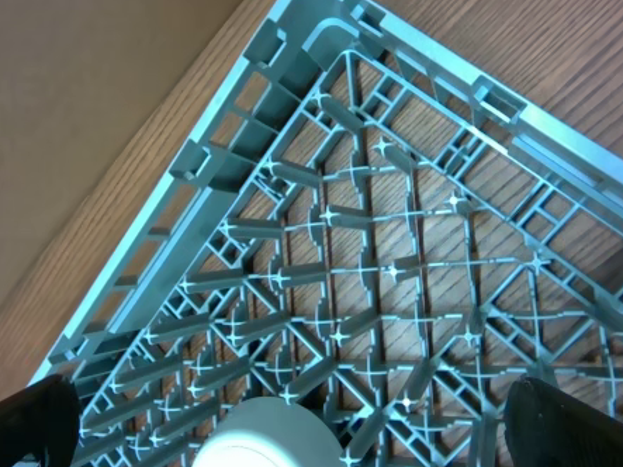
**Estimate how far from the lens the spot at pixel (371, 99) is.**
0.360 meters.

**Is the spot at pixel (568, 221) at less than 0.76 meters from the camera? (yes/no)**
Yes.

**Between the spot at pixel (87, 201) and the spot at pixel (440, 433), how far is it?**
0.409 meters.

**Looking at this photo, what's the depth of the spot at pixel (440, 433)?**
0.336 meters.

